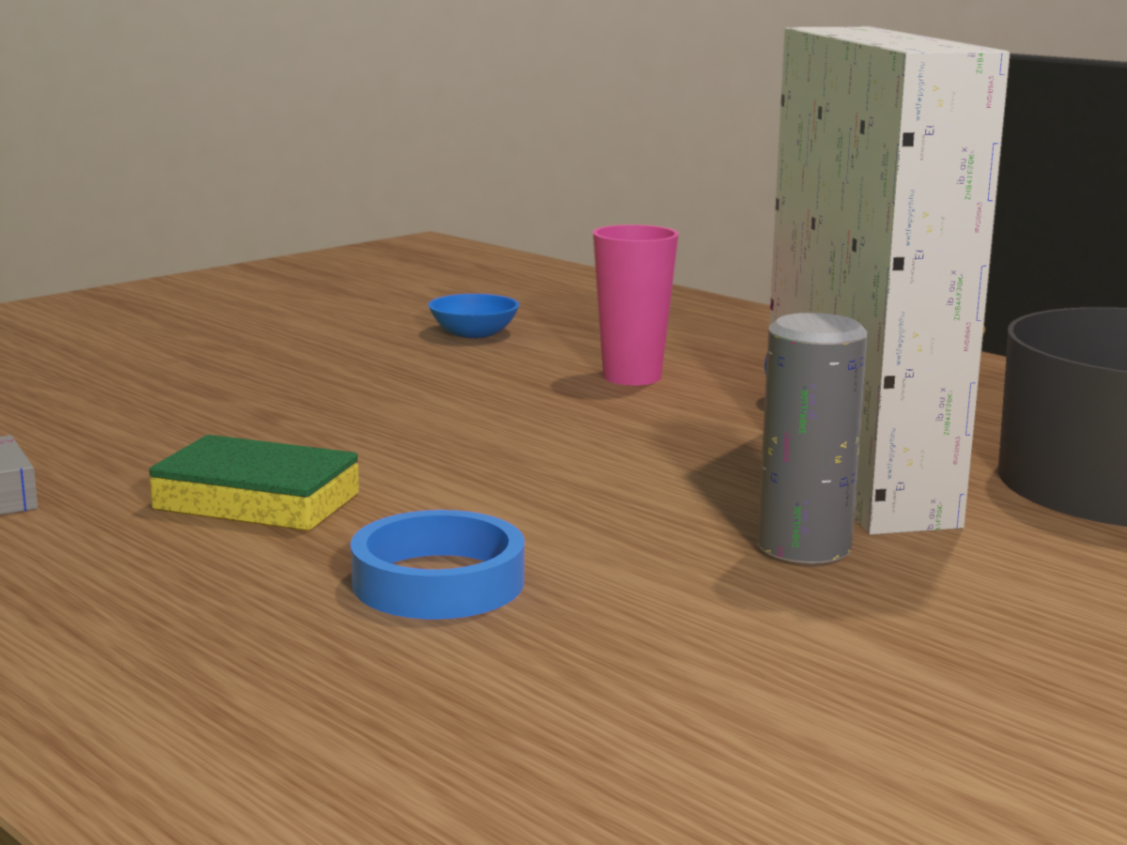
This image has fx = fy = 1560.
[request] Is the spot at (810, 13) in front of the cup at (634, 299), as seen from the camera? Write 1 for yes and 0 for no.
[reply] 0
[request] From the camera, how far is the spot at (924, 490) in inches? Number only.
[reply] 36
[request] Measure the straight-line distance from the bowl at (473, 305) to the cup at (634, 299). Measure in inches. Number only.
[reply] 9
[request] How far does the camera sit from the spot at (683, 216) in inches? Number only.
[reply] 159
[request] The sponge at (254, 482) to the spot at (409, 702), how far in inches? Number only.
[reply] 10
[request] Which object has the greater depth, the bowl at (473, 305) or the sponge at (254, 482)?
[reply] bowl
[request] Camera distance of the spot at (687, 427) in inches? Number only.
[reply] 43
[request] From the camera's viewpoint, is the spot at (805, 771) closer in than the spot at (503, 543)? Write 1 for yes and 0 for no.
[reply] 1
